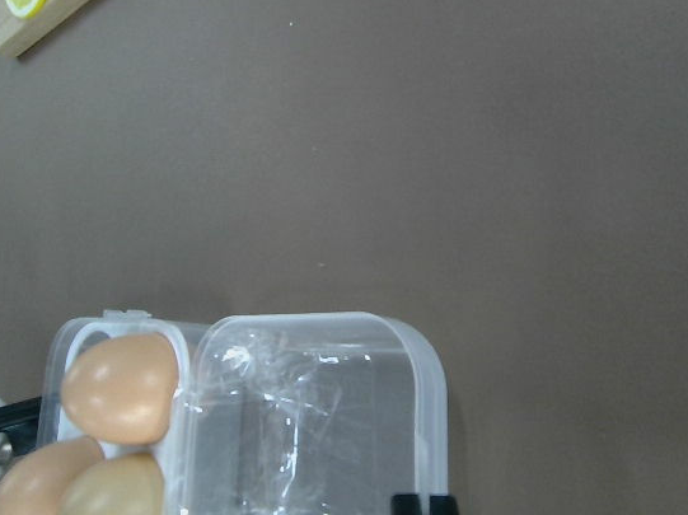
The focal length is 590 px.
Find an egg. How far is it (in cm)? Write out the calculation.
Position in the image: (118, 388)
Endpoints: (61, 389), (176, 389)
Span in the image = 176 − 61 = 115 px
Actual span ≈ 4.4 cm
Depth = focal length × actual span ÷ span in the image = 590 × 4.4 ÷ 115 = 22.6 cm
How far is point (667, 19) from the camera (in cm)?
17.6
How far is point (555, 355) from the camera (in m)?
0.18
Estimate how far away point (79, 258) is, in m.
0.35
